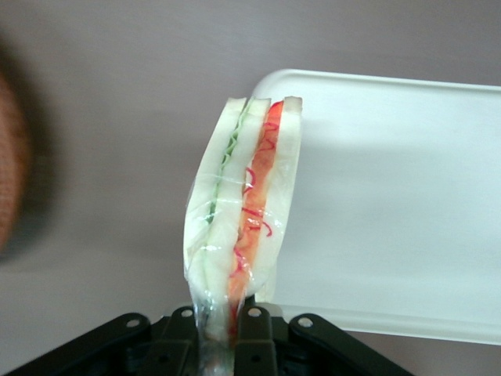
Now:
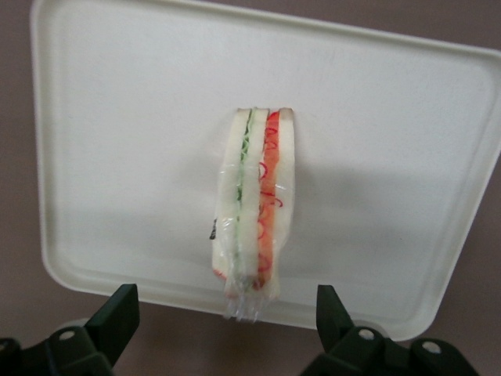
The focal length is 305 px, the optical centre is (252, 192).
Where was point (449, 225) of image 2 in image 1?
out of view
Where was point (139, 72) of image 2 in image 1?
[335, 135]
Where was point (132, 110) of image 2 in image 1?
[325, 167]
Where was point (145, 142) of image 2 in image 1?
[334, 193]
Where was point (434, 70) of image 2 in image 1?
out of view
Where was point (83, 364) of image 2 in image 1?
on the gripper
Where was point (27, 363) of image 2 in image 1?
on the gripper
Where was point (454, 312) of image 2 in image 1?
out of view
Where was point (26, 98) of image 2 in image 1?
hidden
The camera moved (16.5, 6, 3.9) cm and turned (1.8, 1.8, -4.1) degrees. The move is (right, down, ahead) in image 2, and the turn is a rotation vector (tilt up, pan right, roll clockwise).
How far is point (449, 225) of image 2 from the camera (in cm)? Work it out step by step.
Match in image 1: out of view, so can't triangulate
Depth by eye: about 27.2 cm
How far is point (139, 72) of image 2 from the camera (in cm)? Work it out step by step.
Match in image 1: (335, 135)
Lens distortion: small
Without the rotation = (335, 135) rotated by (-1.8, -1.8, 4.1) degrees = (328, 151)
Disparity in x = 328 - 139 = 189 px
Pixels from centre = 328 - 252 = 76 px
Depth = (focal length * move right - pixels from centre * move ahead) / disparity = (305 * 16.5 - 76 * 3.9) / 189 = (5032.5 - 296.4) / 189 = 4736.1 / 189 = 25.1 cm
